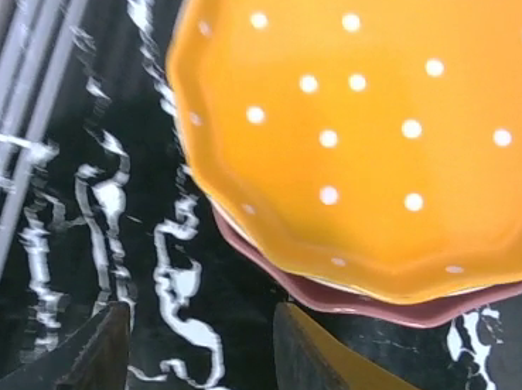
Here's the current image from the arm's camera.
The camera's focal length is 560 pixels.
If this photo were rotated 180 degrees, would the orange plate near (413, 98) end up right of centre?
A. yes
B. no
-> B.
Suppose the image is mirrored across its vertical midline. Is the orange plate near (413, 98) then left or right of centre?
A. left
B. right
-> A.
